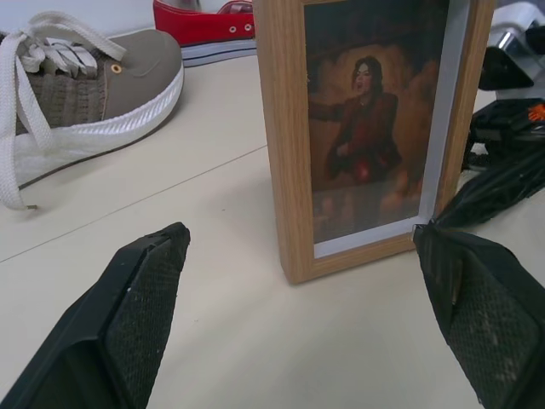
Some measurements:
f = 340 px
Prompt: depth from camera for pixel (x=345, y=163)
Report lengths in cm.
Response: approx. 16.8 cm

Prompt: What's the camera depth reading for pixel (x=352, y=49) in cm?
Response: approx. 14.1 cm

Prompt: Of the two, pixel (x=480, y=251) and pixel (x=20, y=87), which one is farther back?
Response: pixel (x=20, y=87)

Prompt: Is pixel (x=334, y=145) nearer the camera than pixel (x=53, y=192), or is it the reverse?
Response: pixel (x=334, y=145)

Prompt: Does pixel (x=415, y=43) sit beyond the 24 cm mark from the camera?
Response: nope

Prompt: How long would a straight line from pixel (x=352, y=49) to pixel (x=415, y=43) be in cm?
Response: approx. 3.2 cm

